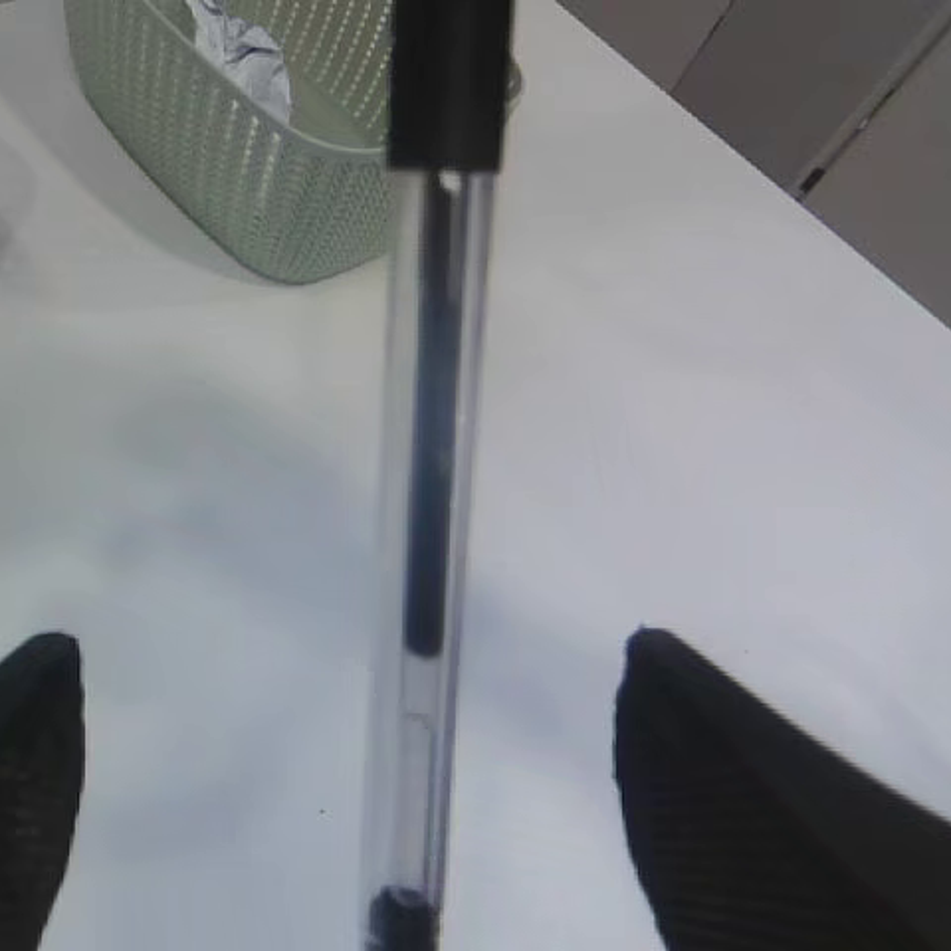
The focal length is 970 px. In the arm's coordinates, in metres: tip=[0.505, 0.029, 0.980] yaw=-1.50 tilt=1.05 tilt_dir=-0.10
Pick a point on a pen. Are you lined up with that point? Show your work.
Pen: at (448, 70)
Going straight down, the gripper lands: below the picture
Error right in the picture ~ -0.013 m
Error up in the picture ~ 0.026 m
Picture right, in the arm's axes = (cos(yaw), sin(yaw)) = (cos(-1.50), sin(-1.50)) = (0.071, -0.997)
Picture up, in the arm's axes = (-sin(yaw), cos(yaw)) = (0.997, 0.071)
Move = error right * picture right + error up * picture up = -0.013 * (0.071, -0.997) + 0.026 * (0.997, 0.071) = (0.025, 0.015) m
Goal = tip + move = (0.505, 0.029) + (0.025, 0.015) = (0.530, 0.044) m
Distance to move = sqrt(0.025**2 + 0.015**2) = 0.029 m
Lined up (within 0.02 m)? 0.029 >= 0.02, so no
